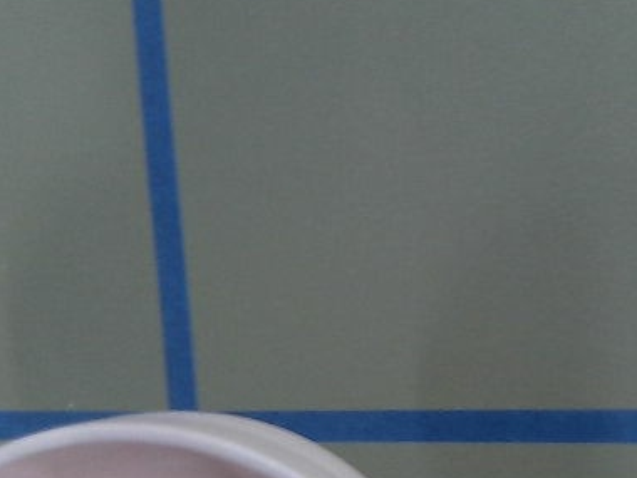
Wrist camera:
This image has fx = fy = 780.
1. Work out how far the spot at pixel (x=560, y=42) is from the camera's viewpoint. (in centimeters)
22.4
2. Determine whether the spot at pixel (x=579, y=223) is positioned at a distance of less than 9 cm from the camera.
no
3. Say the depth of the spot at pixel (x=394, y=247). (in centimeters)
23.6
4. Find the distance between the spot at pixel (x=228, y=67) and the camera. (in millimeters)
251
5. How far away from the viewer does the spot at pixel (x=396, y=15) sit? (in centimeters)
23.7
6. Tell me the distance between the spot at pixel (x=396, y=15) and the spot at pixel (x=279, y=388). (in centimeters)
12.0
